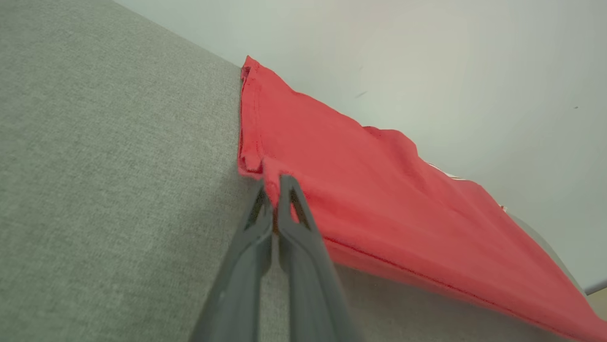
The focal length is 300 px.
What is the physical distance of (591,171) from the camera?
0.718 meters

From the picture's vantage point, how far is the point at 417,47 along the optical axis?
1.660 ft

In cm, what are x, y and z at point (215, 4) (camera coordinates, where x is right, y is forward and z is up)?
(-12.9, 42.7, 24.7)

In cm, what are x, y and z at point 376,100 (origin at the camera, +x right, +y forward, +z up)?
(13.3, 56.0, 12.9)

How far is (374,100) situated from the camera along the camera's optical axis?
1.837 ft

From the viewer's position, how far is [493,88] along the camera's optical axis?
56.6 centimetres

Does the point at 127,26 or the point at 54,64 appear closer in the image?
the point at 54,64

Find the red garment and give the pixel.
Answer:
(400, 207)

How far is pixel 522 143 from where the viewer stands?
65.4 centimetres

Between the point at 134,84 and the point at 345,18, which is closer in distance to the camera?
the point at 134,84

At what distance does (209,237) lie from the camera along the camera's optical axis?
0.505 ft

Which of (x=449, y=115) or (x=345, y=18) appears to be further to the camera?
(x=449, y=115)

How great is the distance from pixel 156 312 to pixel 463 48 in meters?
0.577

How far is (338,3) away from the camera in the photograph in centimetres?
45.0

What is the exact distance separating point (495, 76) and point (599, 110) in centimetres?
25.5

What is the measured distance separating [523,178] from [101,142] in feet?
2.746

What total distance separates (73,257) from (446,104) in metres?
0.614

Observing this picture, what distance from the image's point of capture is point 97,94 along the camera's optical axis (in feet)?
0.570
